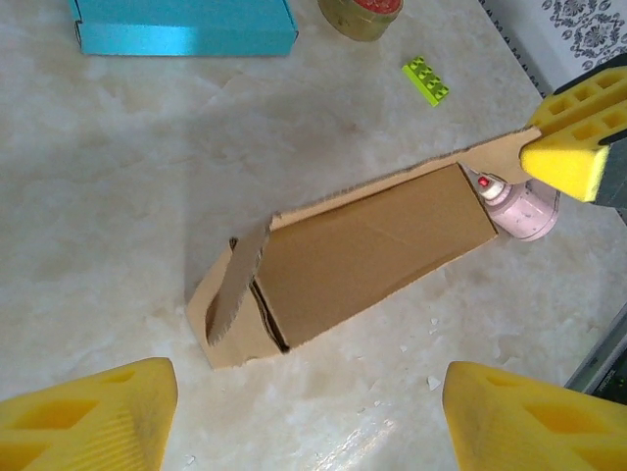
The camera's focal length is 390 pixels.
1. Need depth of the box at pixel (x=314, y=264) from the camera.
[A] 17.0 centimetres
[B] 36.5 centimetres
A
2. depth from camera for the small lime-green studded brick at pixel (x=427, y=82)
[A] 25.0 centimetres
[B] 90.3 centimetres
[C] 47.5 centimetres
C
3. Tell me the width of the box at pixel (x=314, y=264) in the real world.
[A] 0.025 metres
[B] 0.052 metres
B
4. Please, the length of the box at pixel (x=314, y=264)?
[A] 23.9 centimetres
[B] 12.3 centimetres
A
